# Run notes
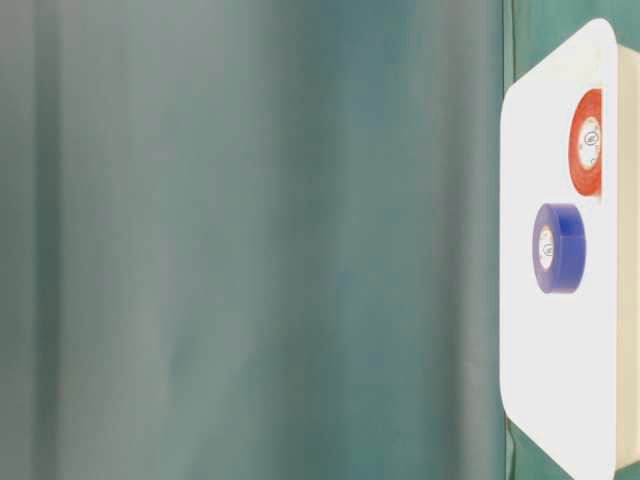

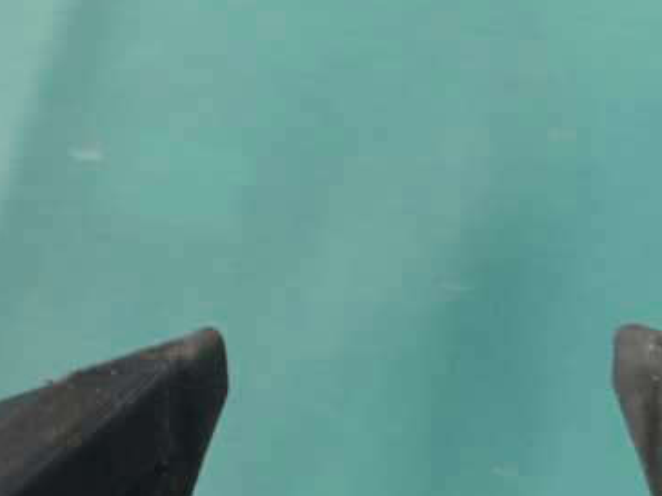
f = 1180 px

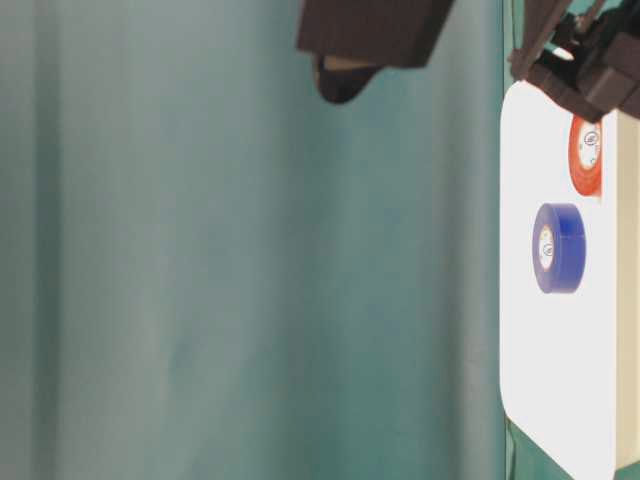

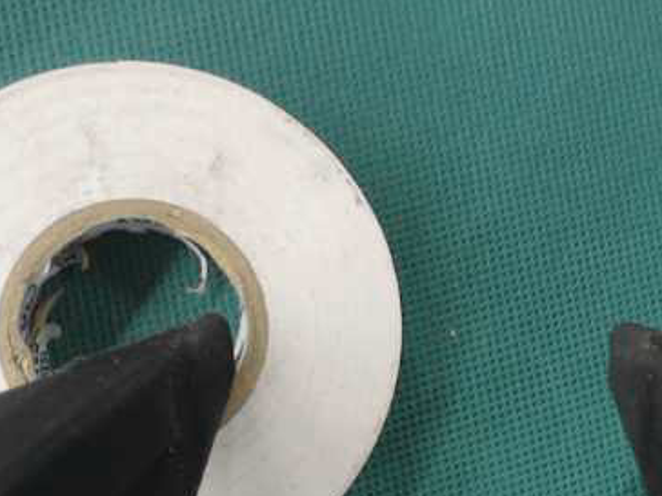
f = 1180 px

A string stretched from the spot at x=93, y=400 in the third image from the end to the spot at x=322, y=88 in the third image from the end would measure 14 cm.
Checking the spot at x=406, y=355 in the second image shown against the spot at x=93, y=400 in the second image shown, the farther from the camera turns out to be the spot at x=406, y=355 in the second image shown.
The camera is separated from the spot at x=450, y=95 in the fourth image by 19 cm.
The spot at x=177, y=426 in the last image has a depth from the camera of 13 cm.
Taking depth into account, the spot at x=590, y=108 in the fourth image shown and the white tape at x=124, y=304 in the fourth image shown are 8 cm apart.
